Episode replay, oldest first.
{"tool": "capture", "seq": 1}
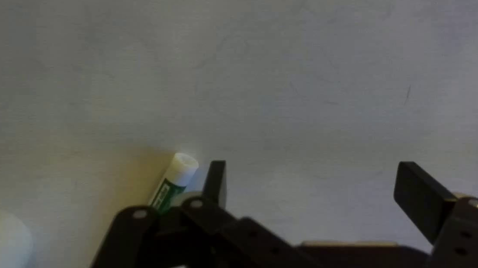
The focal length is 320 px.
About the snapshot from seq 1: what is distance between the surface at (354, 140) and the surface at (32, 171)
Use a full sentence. distance from the surface at (354, 140) to the surface at (32, 171) is roughly 23.3 centimeters
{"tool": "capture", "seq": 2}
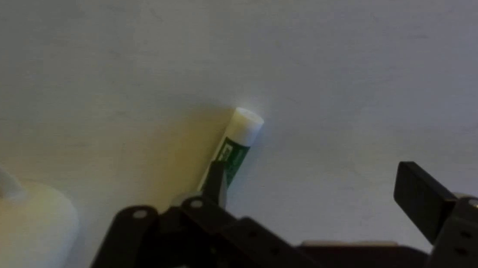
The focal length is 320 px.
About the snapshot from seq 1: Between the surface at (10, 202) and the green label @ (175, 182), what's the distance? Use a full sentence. The real-world distance between the surface at (10, 202) and the green label @ (175, 182) is approximately 12.6 centimeters.
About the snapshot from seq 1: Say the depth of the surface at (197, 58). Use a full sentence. The camera sees the surface at (197, 58) at a depth of 21.3 centimeters.
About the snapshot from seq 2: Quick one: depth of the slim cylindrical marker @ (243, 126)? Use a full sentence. The range from the camera to the slim cylindrical marker @ (243, 126) is 18.4 centimeters.
